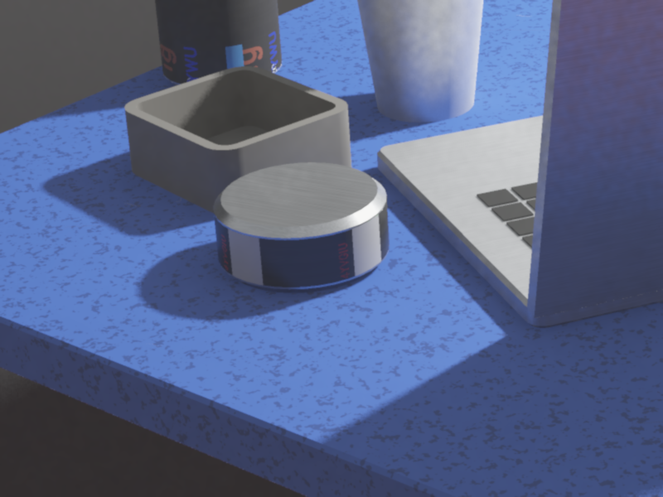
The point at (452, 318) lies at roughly 920 millimeters from the camera.
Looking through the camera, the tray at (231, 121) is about 1139 millimeters away.
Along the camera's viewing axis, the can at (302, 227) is 939 millimeters out.
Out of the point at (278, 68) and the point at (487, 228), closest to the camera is the point at (487, 228).
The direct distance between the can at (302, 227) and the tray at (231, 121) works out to 214 millimeters.
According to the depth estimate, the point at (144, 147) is 1080 millimeters from the camera.
